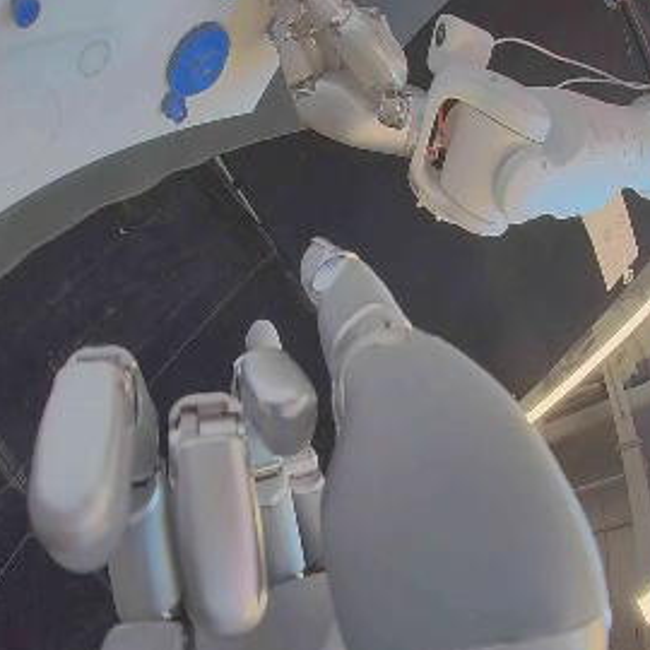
Guess how far the spot at column 119, row 335 is from the lens. Use a full sentence.
Answer: From where the picture was taken, the spot at column 119, row 335 is about 766 millimeters away.
Is the spot at column 641, row 489 farther from the camera than the spot at column 251, row 261, or is it the other way around? Use a full sentence.
Answer: Out of the spot at column 641, row 489 and the spot at column 251, row 261, the one further from the camera is the spot at column 641, row 489.
Which one is farther, camera-wise: the spot at column 634, row 451 or the spot at column 562, row 261? Use a full sentence.
Answer: Of the pair the spot at column 634, row 451 and the spot at column 562, row 261, the one farther out is the spot at column 634, row 451.
I need to know if the spot at column 172, row 347 is closer than 300 millimeters to the camera. True or false?
Answer: False
Depth reading at the spot at column 355, row 167? Use a full sentence.
Answer: The camera is separated from the spot at column 355, row 167 by 1070 millimeters.
